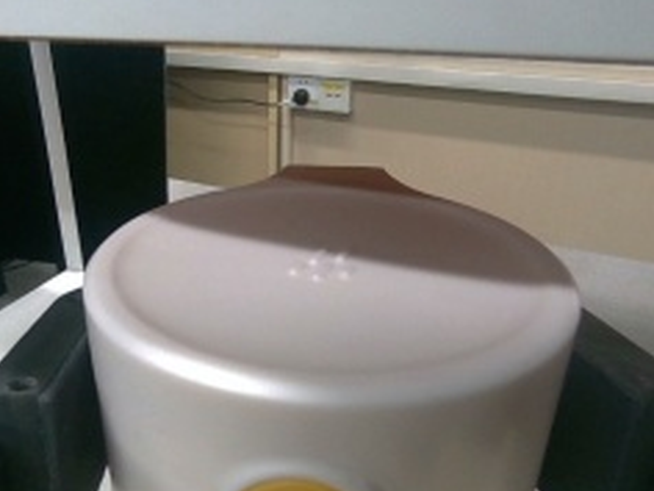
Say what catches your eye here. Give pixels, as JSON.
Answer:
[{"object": "silver can", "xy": [331, 386]}]

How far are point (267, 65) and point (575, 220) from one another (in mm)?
780

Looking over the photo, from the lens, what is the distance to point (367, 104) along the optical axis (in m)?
1.431

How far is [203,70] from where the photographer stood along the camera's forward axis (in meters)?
1.531

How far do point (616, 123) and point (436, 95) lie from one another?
355mm

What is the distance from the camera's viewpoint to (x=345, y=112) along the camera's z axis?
1.453m

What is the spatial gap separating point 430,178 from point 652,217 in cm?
45.4

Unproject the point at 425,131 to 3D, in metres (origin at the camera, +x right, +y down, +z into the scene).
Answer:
(0.216, -0.255, 1.413)

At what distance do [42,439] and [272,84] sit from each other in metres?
1.476

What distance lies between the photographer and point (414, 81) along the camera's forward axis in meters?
1.365

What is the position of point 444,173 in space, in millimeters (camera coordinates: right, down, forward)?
(264, -164, 1438)

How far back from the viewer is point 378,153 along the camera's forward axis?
4.825ft

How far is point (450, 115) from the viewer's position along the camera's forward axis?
138.0cm

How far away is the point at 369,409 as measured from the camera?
5.6 centimetres

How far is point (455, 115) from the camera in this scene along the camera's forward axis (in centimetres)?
137.5
